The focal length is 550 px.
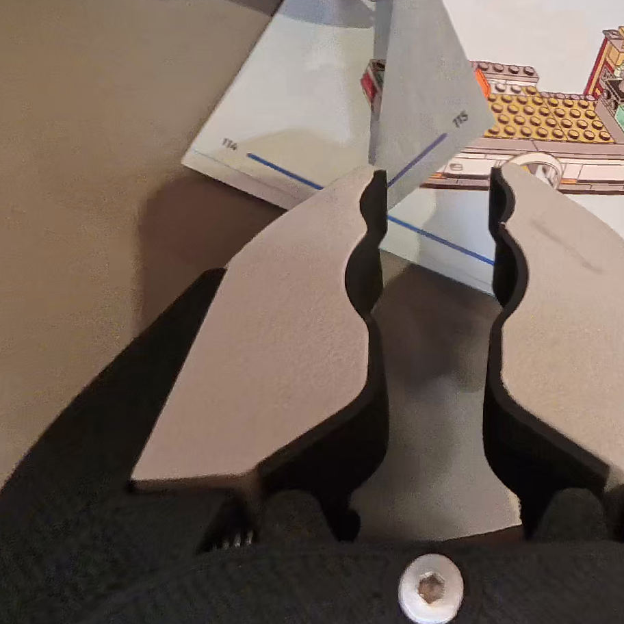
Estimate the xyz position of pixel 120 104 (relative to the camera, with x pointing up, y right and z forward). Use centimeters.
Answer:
(6.3, -5.4, 17.0)

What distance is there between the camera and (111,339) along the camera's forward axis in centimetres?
16.1

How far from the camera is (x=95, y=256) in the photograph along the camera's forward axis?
0.165 metres

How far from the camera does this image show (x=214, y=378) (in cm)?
8.3

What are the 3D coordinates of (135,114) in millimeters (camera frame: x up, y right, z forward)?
(59, -50, 169)

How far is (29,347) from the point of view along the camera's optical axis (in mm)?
163

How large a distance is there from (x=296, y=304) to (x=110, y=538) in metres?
0.037

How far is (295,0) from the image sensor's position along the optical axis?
168 millimetres

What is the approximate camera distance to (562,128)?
0.154 metres

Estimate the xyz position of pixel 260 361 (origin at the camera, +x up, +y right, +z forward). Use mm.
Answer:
(-6, -6, 83)

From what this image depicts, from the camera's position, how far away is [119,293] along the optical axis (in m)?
0.163

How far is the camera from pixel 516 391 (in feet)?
0.234

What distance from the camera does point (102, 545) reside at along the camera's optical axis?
0.069 meters
